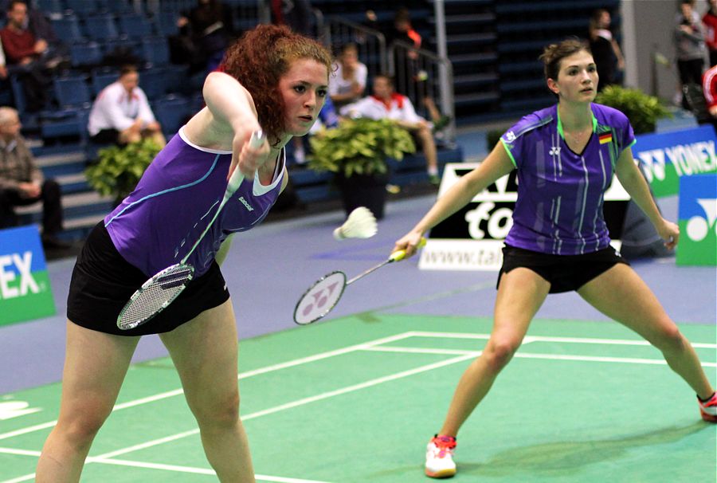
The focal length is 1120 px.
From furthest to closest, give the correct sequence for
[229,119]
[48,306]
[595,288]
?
[48,306]
[595,288]
[229,119]

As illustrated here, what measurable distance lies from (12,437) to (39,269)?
3354 millimetres

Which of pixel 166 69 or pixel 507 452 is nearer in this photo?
pixel 507 452

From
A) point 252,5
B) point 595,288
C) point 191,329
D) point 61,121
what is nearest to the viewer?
point 191,329

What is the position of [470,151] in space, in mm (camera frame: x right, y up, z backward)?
(1893, 1516, -18953)

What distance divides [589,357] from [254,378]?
6.35 ft

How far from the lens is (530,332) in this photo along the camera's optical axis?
7172 millimetres

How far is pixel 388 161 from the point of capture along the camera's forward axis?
15.0 meters

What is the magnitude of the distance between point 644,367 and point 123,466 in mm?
2840

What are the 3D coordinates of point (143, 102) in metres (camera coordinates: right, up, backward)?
(-2.46, 1.59, -12.82)

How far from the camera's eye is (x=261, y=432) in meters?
5.38

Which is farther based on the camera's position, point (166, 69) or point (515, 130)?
point (166, 69)

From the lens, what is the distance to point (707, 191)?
8711 mm

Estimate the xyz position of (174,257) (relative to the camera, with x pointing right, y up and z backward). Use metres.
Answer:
(-0.54, -0.05, -3.27)

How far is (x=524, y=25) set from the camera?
2458 cm

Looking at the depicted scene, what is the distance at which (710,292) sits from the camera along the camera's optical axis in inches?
313

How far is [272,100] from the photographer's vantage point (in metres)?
3.00

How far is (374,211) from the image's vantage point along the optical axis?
504 inches

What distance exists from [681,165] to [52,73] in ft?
25.2

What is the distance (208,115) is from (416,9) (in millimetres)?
19855

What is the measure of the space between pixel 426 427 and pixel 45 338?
3850 millimetres

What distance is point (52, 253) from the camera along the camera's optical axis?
11750 mm

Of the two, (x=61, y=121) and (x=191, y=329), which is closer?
(x=191, y=329)
